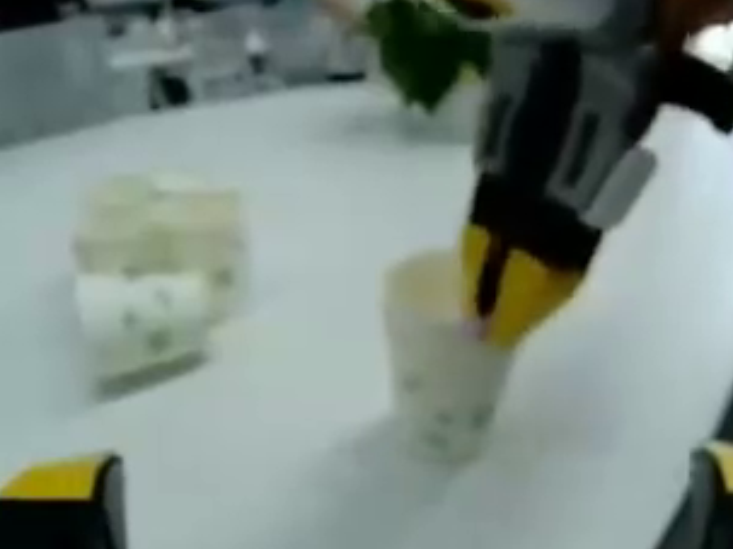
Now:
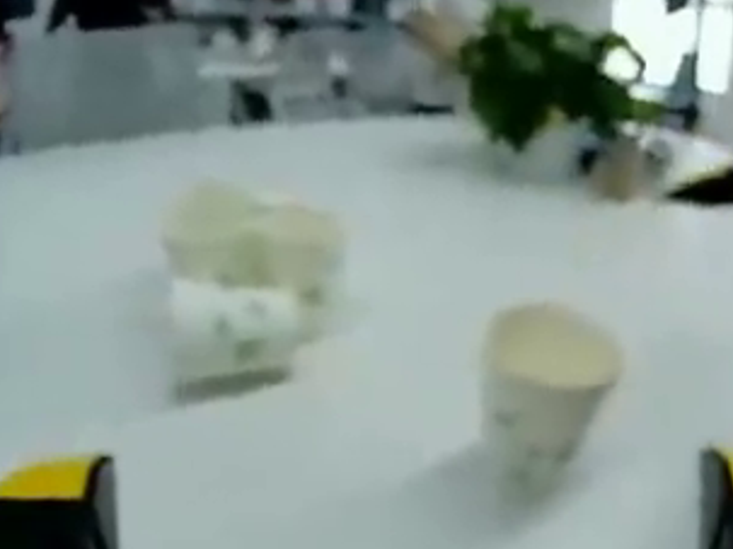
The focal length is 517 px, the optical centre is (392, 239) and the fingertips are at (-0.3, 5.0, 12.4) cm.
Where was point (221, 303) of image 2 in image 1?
[127, 296]
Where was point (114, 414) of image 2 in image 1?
[44, 419]
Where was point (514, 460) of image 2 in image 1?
[424, 425]
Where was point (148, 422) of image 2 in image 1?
[75, 422]
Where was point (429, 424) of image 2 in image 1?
[344, 395]
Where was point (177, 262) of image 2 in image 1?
[85, 258]
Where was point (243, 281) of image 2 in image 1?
[149, 271]
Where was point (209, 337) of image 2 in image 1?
[118, 332]
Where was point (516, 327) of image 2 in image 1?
[414, 288]
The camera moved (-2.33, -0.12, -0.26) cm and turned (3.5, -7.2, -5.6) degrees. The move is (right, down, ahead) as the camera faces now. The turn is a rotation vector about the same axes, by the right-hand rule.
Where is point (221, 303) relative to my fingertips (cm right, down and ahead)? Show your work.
Match in image 1: (127, 296)
Lens distortion: too large to triangulate
Depth ≈ 30.8 cm
Right of the camera ≈ -10.7 cm
Down from the camera ≈ 4.0 cm
From the fingertips = (right, down, depth) - fingertips = (-10.7, 4.0, 30.8) - (-0.3, 5.0, 12.4) = (-10.4, -1.0, 18.4) cm
If I closed now, would that point be between the fingertips? no
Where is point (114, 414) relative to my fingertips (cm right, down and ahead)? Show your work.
Match in image 1: (44, 419)
Lens distortion: too large to triangulate
Depth ≈ 28.0 cm
Right of the camera ≈ -17.7 cm
Down from the camera ≈ 11.1 cm
From the fingertips = (right, down, depth) - fingertips = (-17.7, 11.1, 28.0) - (-0.3, 5.0, 12.4) = (-17.4, 6.1, 15.6) cm
If I closed now, would that point be between the fingertips? no
